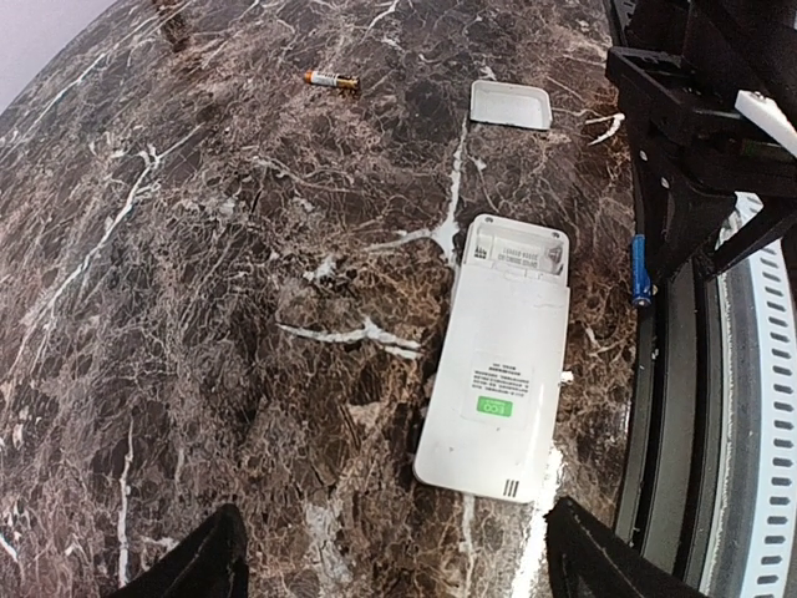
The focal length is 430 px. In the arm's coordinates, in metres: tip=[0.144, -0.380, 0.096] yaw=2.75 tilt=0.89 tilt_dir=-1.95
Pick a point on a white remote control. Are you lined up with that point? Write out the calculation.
White remote control: pixel (498, 361)
Going straight down, the gripper lands at: (402, 516)
Gap right in the picture ≈ 0.044 m
Gap up in the picture ≈ 0.062 m
Picture right, in the arm's axes = (cos(yaw), sin(yaw)) = (cos(2.75), sin(2.75)) = (-0.924, 0.382)
Picture up, in the arm's axes = (-sin(yaw), cos(yaw)) = (-0.382, -0.924)
Move = gap right × picture right + gap up × picture up = 0.044 × (-0.924, 0.382) + 0.062 × (-0.382, -0.924) = (-0.064, -0.040) m
Goal = tip + move = (0.144, -0.380) + (-0.064, -0.040) = (0.080, -0.420) m
Length of the move = √((-0.064)² + (-0.040)²) = 0.075 m
Lined up (within 0.02 m)? 0.075 ≥ 0.02, so no
